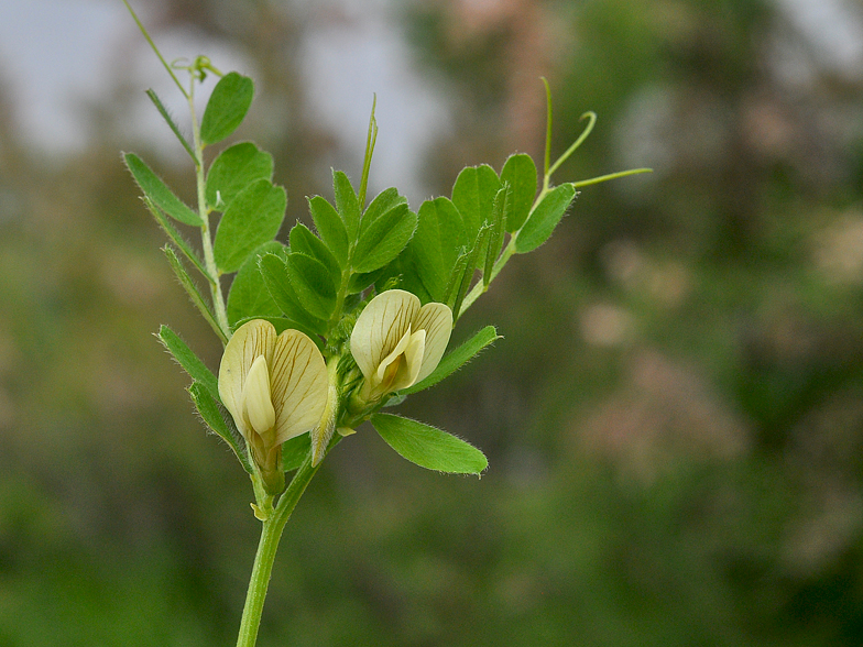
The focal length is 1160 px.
Question: How far does the camera sit from the green leaflet at column 429, row 446? A rough figure will do.
Answer: 18 centimetres

Question: Roughly how long would you say the green leaflet at column 429, row 446 is? A rough figure will do.
Answer: 2 centimetres

Question: camera to the yellow pea flower at column 272, row 388 distance pls
A rough figure will do.
Answer: 16 centimetres

Question: At what distance from the camera does the veined petal at column 297, row 384 appear? A rough figure will do.
Answer: 16 centimetres

Question: Check the length of the yellow pea flower at column 272, row 388. A rough figure will do.
Answer: 2 centimetres

